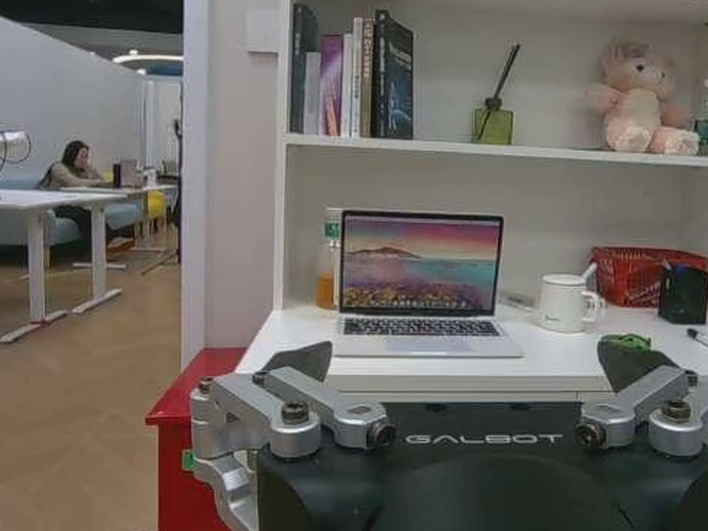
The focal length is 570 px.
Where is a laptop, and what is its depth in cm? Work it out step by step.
Location: (420, 272)
Endpoints: (340, 282), (495, 285)
Size in pixels = sqrt((495 - 340)^2 + (285 - 282)^2) = 155 px
Physical size: about 29.2 cm
Depth = focal length * physical size / size in pixels = 570 * 29.2 / 155 = 107.4 cm
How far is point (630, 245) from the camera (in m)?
1.447
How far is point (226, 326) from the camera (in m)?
1.358
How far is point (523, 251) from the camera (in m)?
1.414
